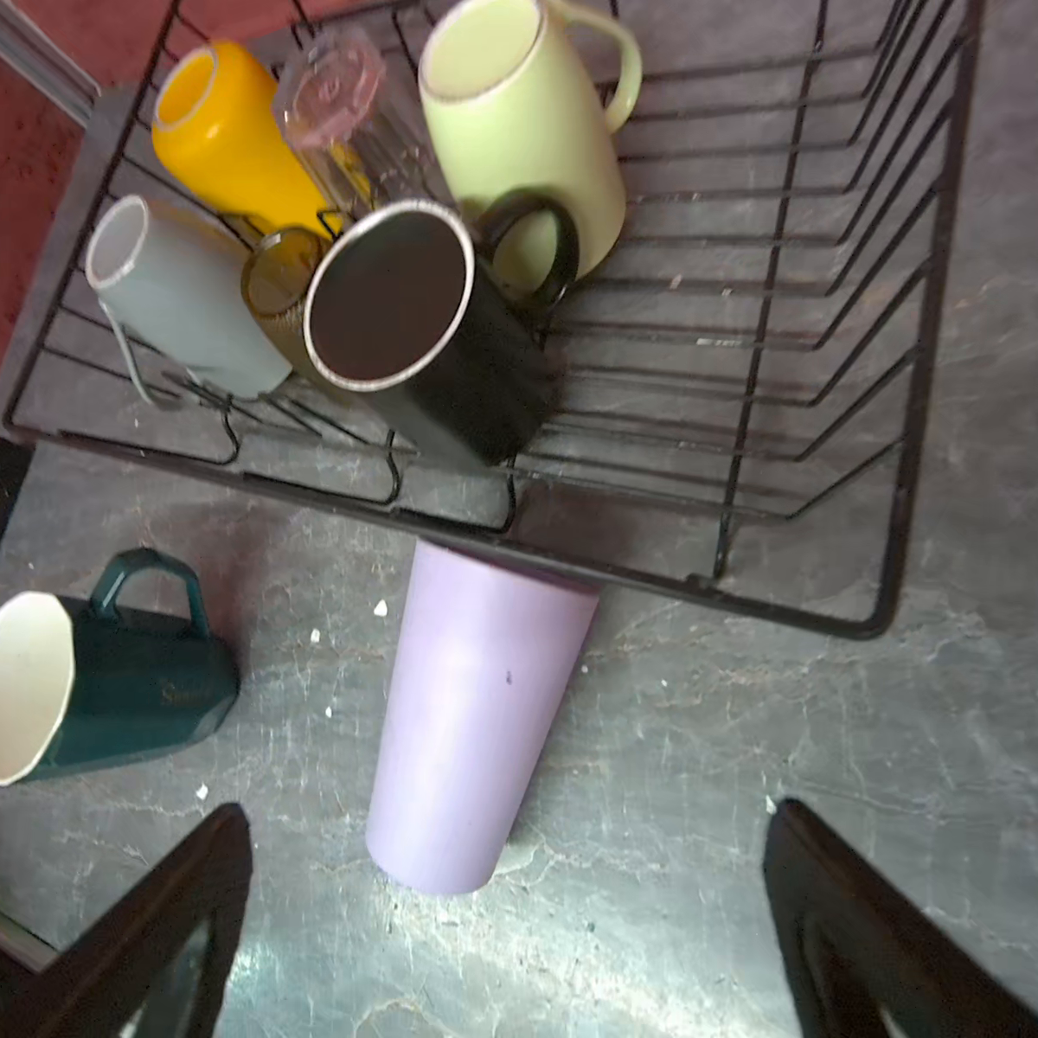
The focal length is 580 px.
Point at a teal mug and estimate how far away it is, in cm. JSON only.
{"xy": [91, 682], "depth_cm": 27.4}
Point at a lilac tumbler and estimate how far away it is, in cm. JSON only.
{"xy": [495, 624], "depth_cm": 23.0}
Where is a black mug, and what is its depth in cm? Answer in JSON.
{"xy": [419, 336], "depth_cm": 22.4}
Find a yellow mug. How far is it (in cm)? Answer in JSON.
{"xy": [518, 120], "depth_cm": 23.8}
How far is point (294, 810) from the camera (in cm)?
33.4
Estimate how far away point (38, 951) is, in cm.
38.0
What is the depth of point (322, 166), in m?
0.307
